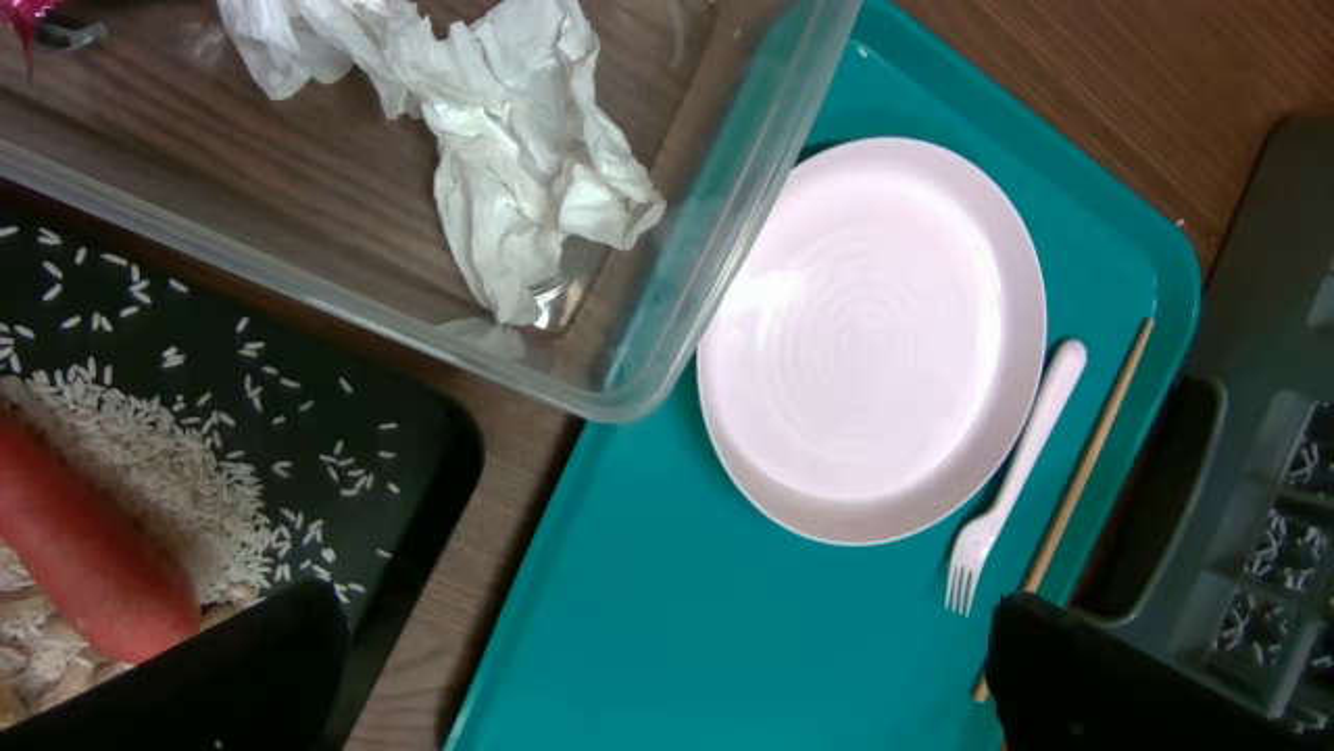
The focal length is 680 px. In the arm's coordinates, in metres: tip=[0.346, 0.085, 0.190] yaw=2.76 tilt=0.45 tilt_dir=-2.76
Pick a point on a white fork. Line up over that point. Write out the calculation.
White fork: pixel (980, 535)
Where the gripper would land: (509, 389)
Error right in the image: about 0.244 m
Error up in the image: about -0.088 m
Image right, in the arm's axes = (cos(yaw), sin(yaw)) = (cos(2.76), sin(2.76)) = (-0.928, 0.372)
Image up, in the arm's axes = (-sin(yaw), cos(yaw)) = (-0.372, -0.928)
Move = error right * image right + error up * image up = 0.244 * (-0.928, 0.372) + (-0.088) * (-0.372, -0.928) = (-0.194, 0.172) m
Target = tip + move = (0.346, 0.085) + (-0.194, 0.172) = (0.152, 0.257) m
Length of the move = sqrt((-0.194)^2 + 0.172^2) = 0.259 m
Lined up before the move (within 0.02 m)? 0.259 >= 0.02, so no
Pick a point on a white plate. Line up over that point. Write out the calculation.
White plate: pixel (872, 343)
Where the gripper would land: (509, 389)
Error right in the image: about 0.171 m
Error up in the image: about 0.017 m
Image right, in the arm's axes = (cos(yaw), sin(yaw)) = (cos(2.76), sin(2.76)) = (-0.928, 0.372)
Image up, in the arm's axes = (-sin(yaw), cos(yaw)) = (-0.372, -0.928)
Move = error right * image right + error up * image up = 0.171 * (-0.928, 0.372) + 0.017 * (-0.372, -0.928) = (-0.165, 0.048) m
Target = tip + move = (0.346, 0.085) + (-0.165, 0.048) = (0.181, 0.133) m
Length of the move = sqrt((-0.165)^2 + 0.048^2) = 0.172 m
Lined up before the move (within 0.02 m)? 0.172 >= 0.02, so no
